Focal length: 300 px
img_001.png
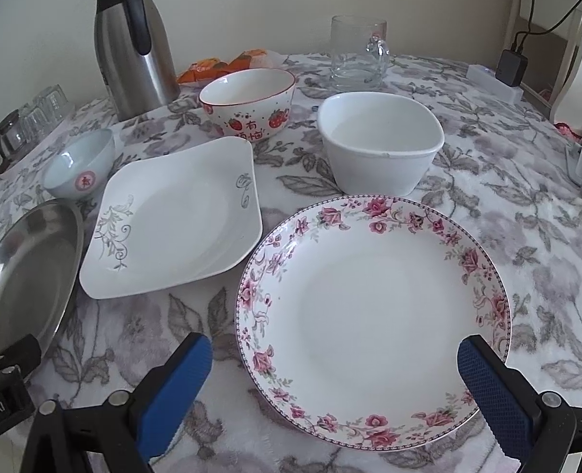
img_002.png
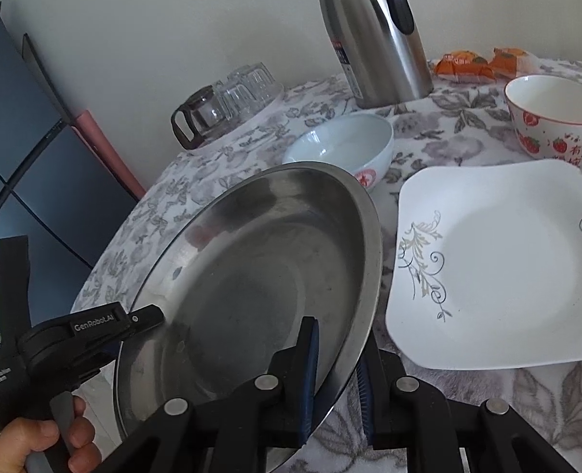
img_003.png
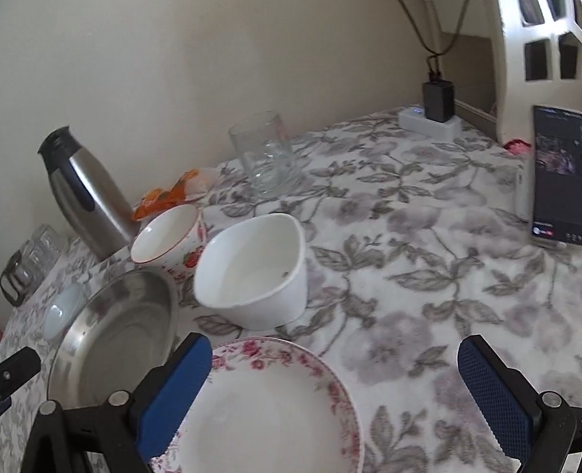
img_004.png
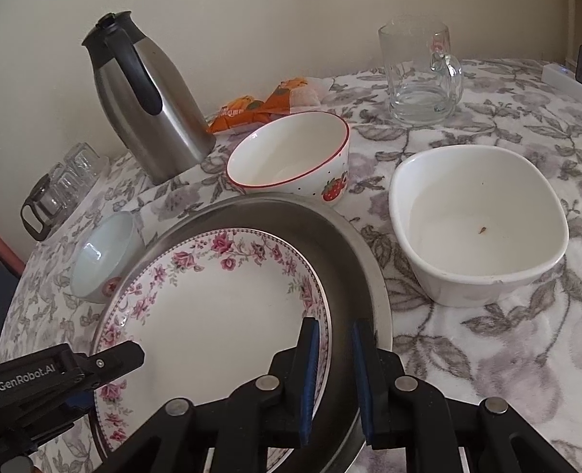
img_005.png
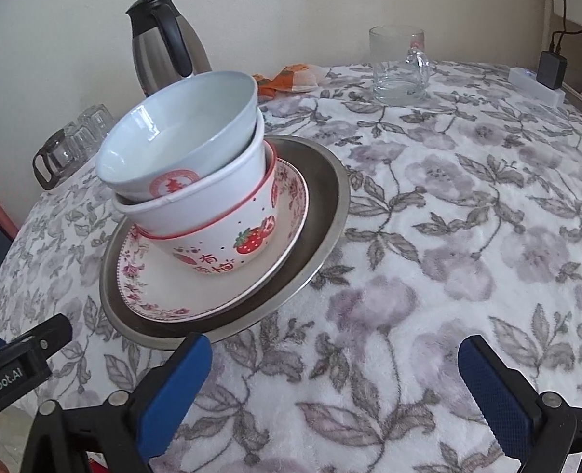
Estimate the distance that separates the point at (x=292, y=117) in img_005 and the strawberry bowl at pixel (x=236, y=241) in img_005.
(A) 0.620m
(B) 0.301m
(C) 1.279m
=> B
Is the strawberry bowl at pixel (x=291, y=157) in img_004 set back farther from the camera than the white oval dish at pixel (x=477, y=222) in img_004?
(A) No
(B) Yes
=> B
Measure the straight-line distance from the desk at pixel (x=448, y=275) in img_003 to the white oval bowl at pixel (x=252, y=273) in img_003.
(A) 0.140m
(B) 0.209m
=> B
